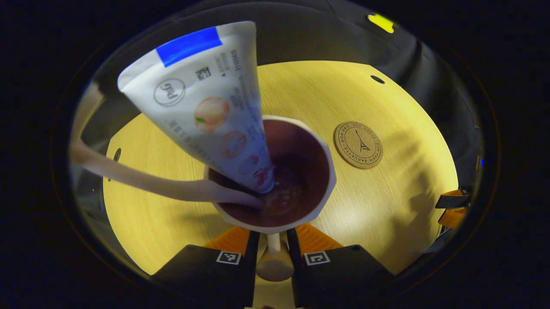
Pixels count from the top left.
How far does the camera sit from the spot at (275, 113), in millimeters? The depth is 221 millimeters.
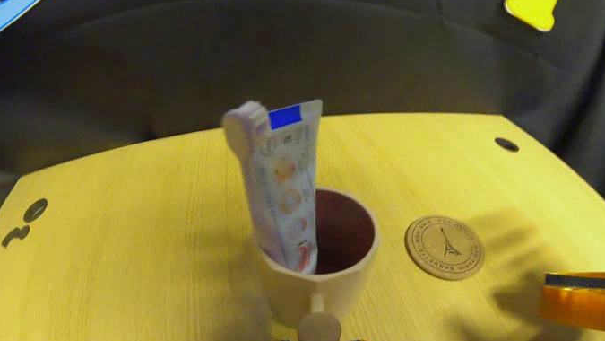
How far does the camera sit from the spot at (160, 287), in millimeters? The depth is 221 millimeters.
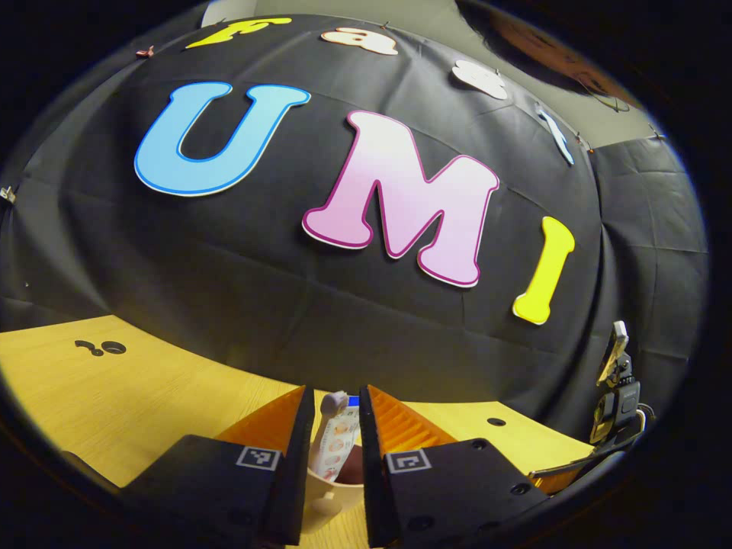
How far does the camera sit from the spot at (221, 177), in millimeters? The depth is 310 millimeters.
